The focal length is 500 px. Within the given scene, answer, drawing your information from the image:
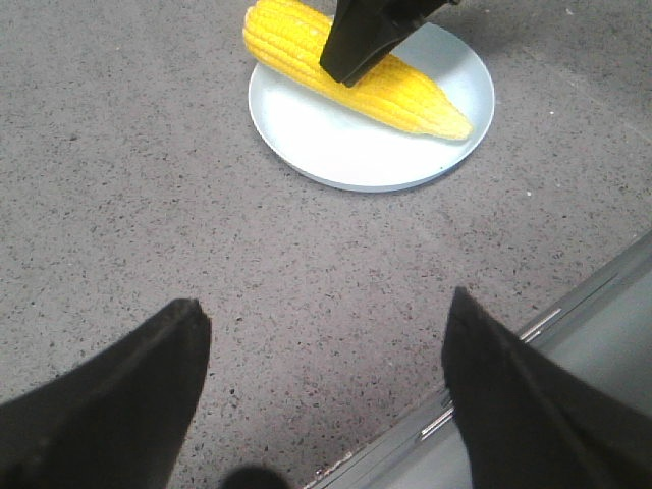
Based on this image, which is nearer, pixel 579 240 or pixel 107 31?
pixel 579 240

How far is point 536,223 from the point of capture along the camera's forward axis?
32.7cm

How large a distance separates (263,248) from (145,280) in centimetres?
7.6

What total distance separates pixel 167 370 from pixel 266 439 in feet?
0.616

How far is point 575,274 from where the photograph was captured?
1.005ft

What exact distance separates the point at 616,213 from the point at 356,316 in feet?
0.609

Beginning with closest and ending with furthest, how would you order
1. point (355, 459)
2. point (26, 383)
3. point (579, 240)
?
point (355, 459), point (26, 383), point (579, 240)

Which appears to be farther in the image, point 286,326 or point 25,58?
point 25,58

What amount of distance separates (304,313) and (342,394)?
52mm

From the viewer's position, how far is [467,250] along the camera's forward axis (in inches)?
12.51

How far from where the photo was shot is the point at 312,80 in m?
0.366

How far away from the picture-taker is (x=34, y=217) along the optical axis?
34.2cm

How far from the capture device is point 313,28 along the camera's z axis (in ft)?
1.171

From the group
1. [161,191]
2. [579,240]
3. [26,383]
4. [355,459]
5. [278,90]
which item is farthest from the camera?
[278,90]

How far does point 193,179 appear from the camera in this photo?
355 millimetres

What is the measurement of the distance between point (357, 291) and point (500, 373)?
215 millimetres

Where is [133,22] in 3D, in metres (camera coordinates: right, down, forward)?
(-0.174, -0.180, 0.455)

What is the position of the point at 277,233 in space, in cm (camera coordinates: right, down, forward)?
(-3.2, 0.8, 32.9)

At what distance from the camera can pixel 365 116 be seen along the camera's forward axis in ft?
1.250

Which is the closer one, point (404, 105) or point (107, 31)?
point (404, 105)

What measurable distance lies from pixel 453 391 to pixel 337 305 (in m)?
0.191

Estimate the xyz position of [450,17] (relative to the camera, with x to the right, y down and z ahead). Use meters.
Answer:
(0.109, -0.180, 0.443)

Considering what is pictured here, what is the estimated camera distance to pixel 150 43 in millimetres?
439
